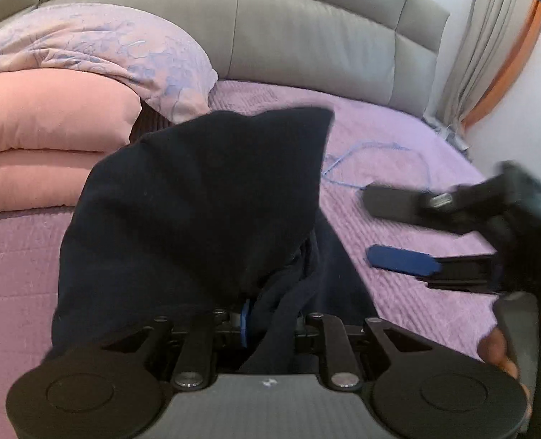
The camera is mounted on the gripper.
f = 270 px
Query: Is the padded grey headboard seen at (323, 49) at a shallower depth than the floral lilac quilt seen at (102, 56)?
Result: no
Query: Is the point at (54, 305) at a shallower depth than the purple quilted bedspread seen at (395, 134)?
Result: yes
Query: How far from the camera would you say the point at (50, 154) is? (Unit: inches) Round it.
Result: 9 inches
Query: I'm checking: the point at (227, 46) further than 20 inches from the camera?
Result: yes
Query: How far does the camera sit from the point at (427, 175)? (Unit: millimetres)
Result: 518 millimetres
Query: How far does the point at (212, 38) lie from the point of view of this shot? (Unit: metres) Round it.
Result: 0.62 metres
